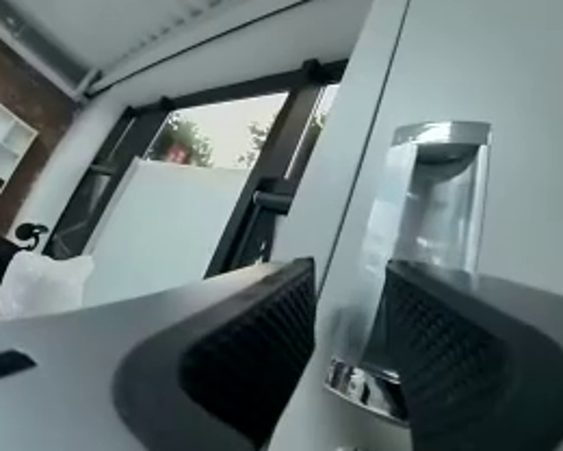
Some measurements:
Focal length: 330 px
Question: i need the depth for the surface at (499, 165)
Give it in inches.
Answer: About 4.0 in.

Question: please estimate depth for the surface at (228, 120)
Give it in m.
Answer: 2.026 m, roughly.

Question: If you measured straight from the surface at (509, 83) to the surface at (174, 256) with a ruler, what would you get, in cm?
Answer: 174.0 cm

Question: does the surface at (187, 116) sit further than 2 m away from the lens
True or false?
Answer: true

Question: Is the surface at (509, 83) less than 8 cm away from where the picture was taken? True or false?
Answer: false

